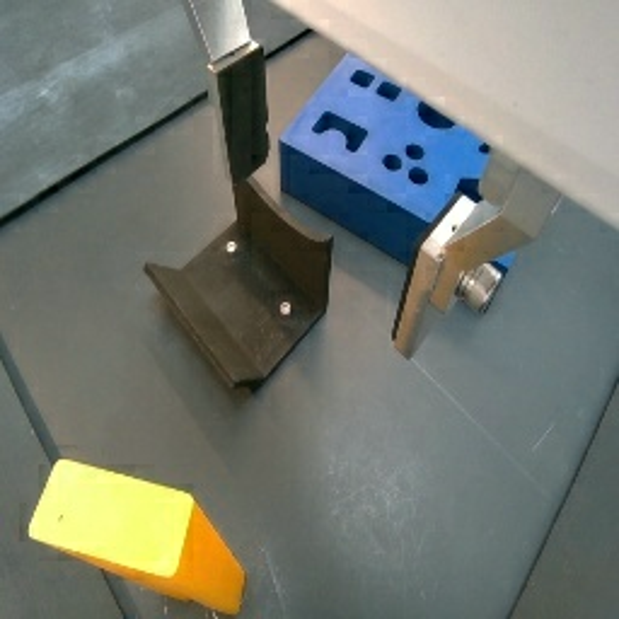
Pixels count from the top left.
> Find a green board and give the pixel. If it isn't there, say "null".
null
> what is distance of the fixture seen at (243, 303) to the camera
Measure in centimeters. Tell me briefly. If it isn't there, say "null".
Estimated at 34.1 centimetres.
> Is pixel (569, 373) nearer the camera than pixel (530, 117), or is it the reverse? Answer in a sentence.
That would be pixel (530, 117).
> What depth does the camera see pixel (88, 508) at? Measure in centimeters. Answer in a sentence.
I'd estimate 12.9 centimetres.
